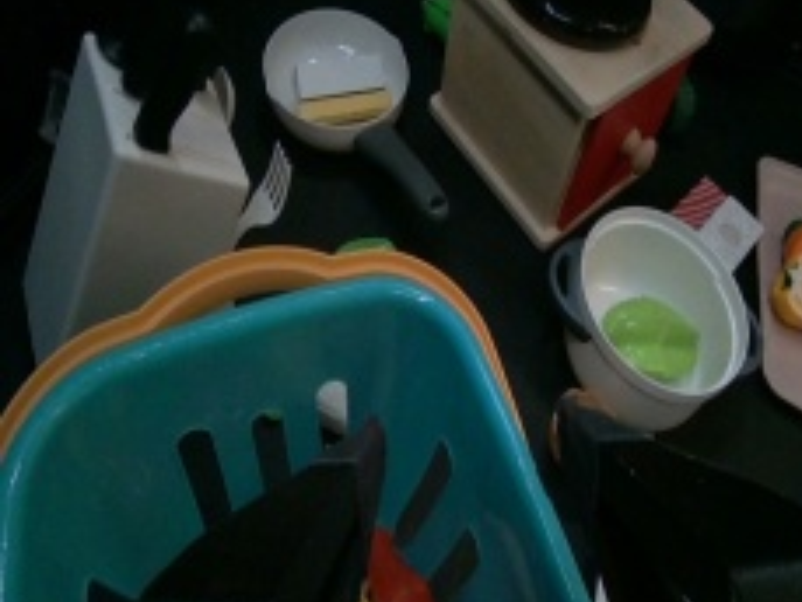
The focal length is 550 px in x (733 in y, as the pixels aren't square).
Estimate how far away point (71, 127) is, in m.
0.28
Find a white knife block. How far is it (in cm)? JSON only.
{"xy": [124, 176], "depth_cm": 24.8}
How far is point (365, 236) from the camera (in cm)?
39.4
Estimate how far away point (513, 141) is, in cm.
40.7
